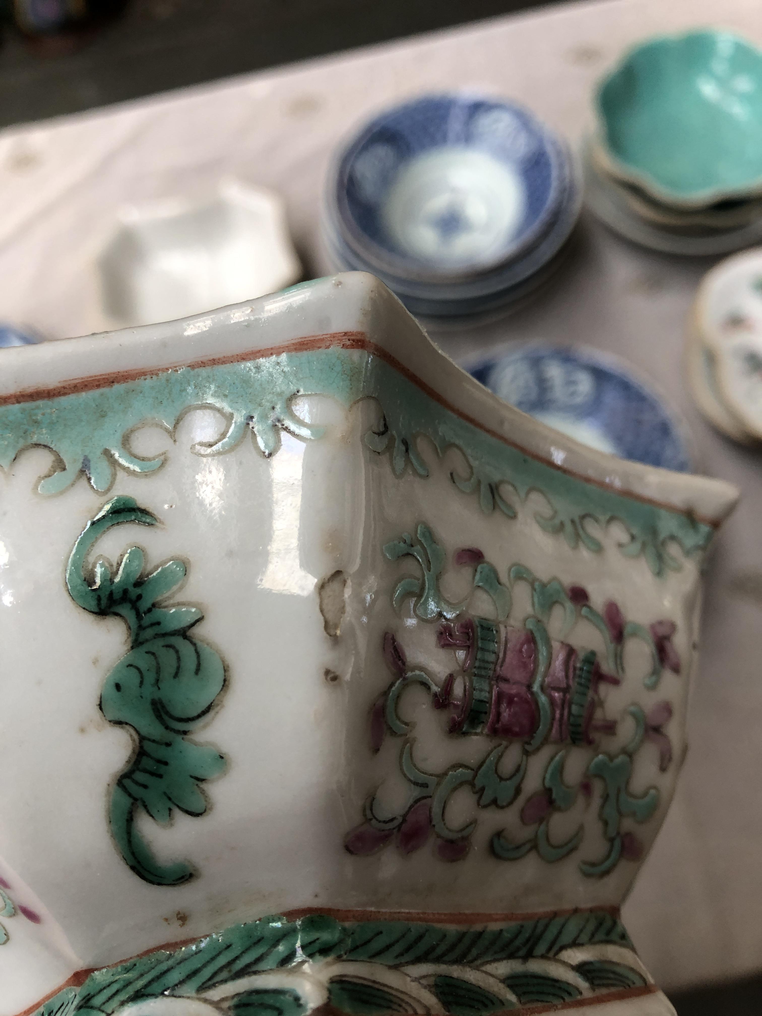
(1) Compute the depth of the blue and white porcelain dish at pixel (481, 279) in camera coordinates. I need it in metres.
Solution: That's 0.544 m.
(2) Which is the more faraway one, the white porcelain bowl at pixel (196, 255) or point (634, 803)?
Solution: That's the white porcelain bowl at pixel (196, 255).
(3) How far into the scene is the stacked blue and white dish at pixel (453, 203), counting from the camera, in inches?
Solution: Somewhere near 23.9 in.
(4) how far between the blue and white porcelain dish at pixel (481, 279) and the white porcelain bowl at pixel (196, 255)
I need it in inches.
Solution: Around 6.0 in.
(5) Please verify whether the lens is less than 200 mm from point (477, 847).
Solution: no
